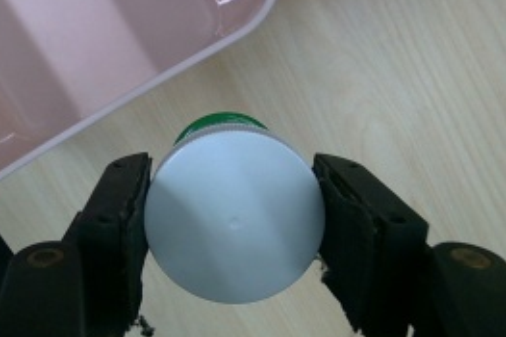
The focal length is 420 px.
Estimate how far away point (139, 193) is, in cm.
8.4
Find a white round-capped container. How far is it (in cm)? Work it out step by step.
Position in the image: (235, 205)
Endpoints: (171, 153), (297, 279)
Size in pixels = sqrt((297 - 171)^2 + (279 - 153)^2) = 178 px
Actual size ≈ 3.7 cm
Distance = focal length * actual size / size in pixels = 420 * 3.7 / 178 = 8.7 cm
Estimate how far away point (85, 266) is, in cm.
7.2
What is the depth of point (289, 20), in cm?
27.1
